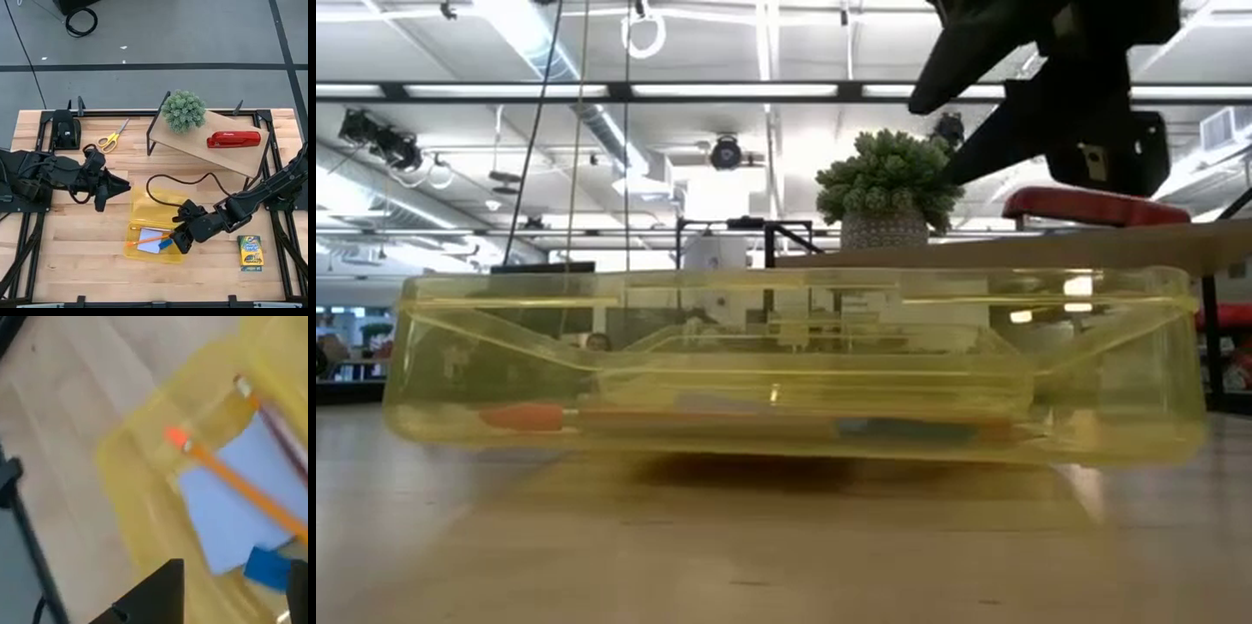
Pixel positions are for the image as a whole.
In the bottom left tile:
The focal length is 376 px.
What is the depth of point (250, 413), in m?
0.258
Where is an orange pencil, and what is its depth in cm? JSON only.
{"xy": [301, 535], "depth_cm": 22.0}
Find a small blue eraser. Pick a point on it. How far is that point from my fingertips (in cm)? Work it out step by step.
Where the fingertips would meet: pixel (241, 574), depth ≈ 10.9 cm
Small blue eraser: pixel (268, 568), depth ≈ 22.4 cm
Forward = object depth − fingertip depth = 22.4 − 10.9 = 11.5 cm
Right of the fingertips ≈ 2.7 cm
Down from the fingertips ≈ 1.6 cm
Total distance = √(forward² + right² + down²) = √(11.5² + 2.7² + 1.6²) = 11.9 cm
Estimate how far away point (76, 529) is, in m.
0.342
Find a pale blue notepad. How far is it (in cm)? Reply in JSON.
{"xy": [213, 525], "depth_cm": 25.9}
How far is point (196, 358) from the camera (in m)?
0.295
